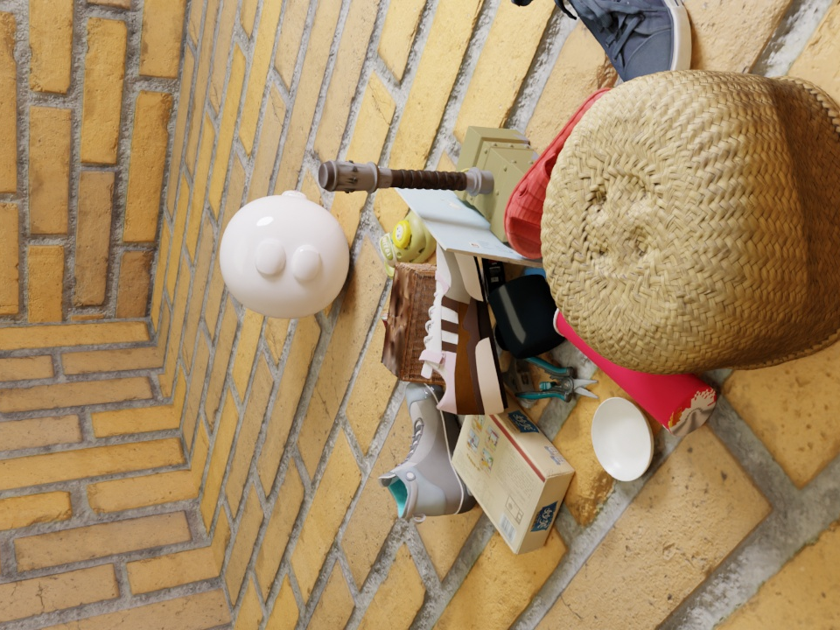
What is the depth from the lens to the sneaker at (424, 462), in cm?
134.5
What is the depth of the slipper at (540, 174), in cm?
99.6
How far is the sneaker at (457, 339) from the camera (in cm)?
118.1
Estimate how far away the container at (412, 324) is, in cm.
129.5
